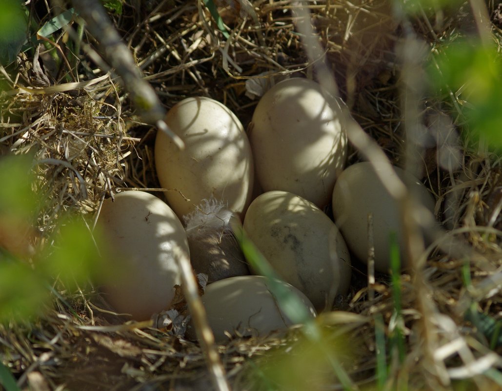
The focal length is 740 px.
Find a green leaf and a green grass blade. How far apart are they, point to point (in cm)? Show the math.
Green leaf: pixel (380, 352), depth ≈ 29.9 cm
Green grass blade: pixel (396, 296), depth ≈ 30.1 cm
Difference in the image plane ≈ 2.3 cm
Depth difference = 30.1 - 29.9 = 0.2 cm
Straight-line distance = √(difference in the image plane² + depth difference²) = √(2.3² + 0.2²) = 2.3 cm
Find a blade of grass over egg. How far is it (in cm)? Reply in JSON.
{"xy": [292, 306], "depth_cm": 28.6}
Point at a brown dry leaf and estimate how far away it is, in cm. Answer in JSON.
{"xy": [117, 345], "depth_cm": 34.9}
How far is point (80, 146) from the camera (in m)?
0.43
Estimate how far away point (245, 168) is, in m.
0.48
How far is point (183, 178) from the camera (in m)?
0.47
